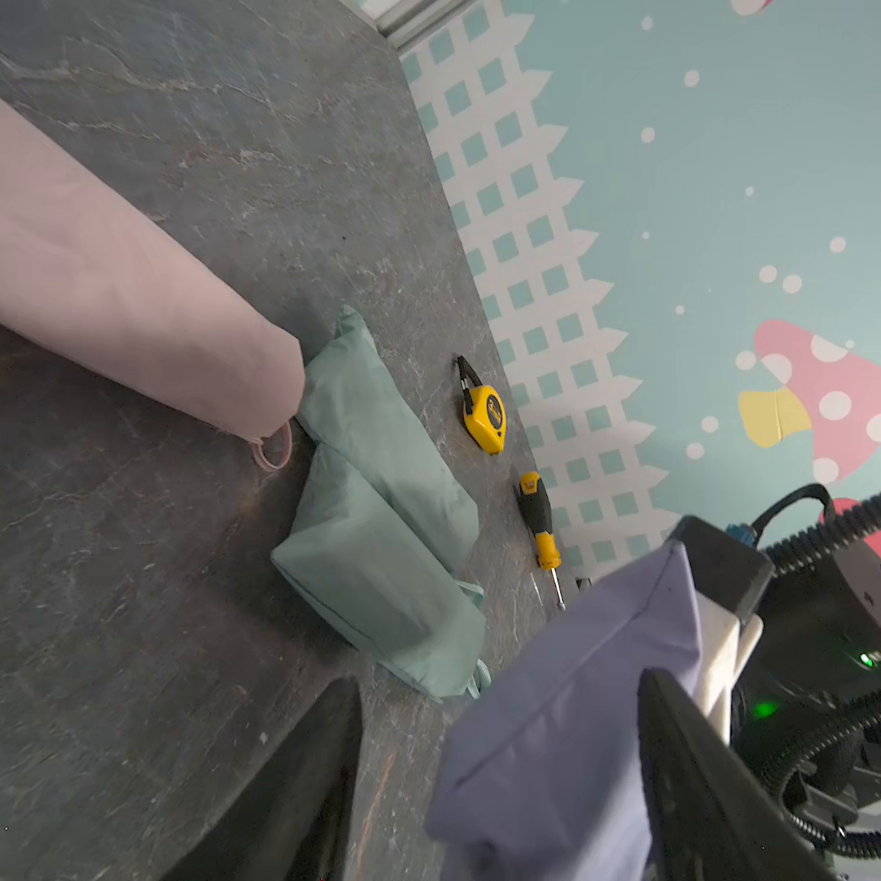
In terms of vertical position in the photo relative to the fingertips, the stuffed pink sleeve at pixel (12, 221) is further up.
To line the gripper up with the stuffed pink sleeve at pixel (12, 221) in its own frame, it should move 15.3 cm left and 7.2 cm up.
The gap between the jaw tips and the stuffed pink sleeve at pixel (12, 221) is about 19.9 cm.
